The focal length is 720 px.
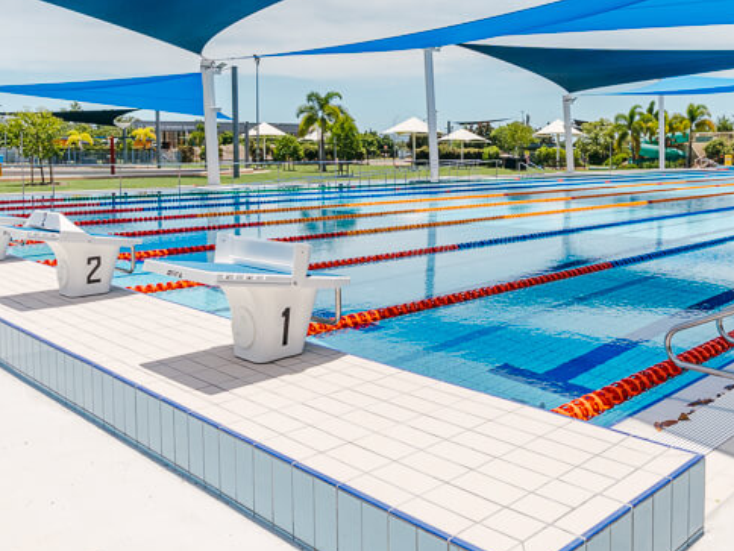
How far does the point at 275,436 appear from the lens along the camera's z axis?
280 centimetres

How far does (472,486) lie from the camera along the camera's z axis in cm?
232

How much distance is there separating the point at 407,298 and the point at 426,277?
3.44 feet

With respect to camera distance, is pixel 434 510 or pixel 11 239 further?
pixel 11 239

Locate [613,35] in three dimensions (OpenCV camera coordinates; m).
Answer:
(4.93, -4.78, 13.37)

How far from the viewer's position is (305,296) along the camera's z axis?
387 centimetres

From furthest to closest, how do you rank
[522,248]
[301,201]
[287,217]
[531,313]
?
[301,201], [287,217], [522,248], [531,313]

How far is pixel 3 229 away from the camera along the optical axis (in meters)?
7.24

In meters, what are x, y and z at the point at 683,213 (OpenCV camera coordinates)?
(6.36, -1.23, 13.57)

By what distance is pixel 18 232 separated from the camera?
7.06 metres

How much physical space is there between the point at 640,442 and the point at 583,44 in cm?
1358

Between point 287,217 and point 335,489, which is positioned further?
point 287,217

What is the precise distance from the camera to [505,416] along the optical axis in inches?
117

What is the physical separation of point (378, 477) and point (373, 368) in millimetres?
1350

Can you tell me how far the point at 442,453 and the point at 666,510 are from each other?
78 cm

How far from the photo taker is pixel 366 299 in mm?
6764

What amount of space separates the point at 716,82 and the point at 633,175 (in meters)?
5.76

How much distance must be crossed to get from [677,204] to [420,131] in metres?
15.7

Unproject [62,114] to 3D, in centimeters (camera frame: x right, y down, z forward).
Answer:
(-1528, -844, 3899)

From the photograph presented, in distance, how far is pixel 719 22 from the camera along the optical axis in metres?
10.4

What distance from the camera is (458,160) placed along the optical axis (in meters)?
40.5

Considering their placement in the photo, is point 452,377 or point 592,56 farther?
point 592,56

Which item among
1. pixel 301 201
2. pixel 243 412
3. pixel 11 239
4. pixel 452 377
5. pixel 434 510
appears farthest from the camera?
pixel 301 201
